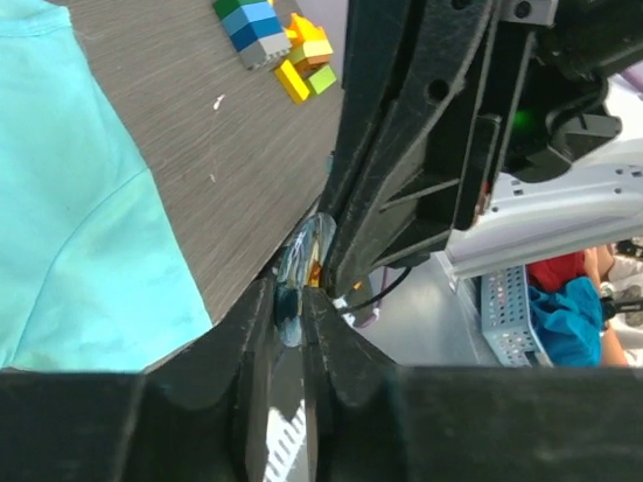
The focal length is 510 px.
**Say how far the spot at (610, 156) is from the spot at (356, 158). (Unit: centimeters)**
27.1 cm

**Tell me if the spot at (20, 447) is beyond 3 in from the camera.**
no

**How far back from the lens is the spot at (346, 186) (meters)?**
0.179 m

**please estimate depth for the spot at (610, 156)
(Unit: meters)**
0.369 m

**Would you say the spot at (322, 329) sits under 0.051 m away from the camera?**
no

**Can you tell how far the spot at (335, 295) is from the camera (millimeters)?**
171 mm

